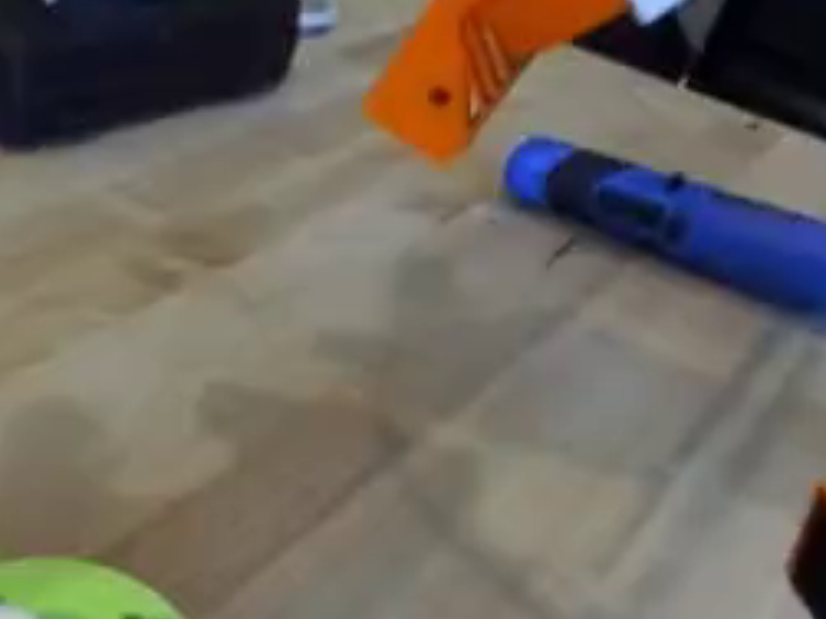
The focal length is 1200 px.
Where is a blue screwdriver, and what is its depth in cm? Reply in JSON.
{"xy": [771, 251], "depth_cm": 62.2}
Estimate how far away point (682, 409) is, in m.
0.54
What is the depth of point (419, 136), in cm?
44.5
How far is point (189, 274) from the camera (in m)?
0.56
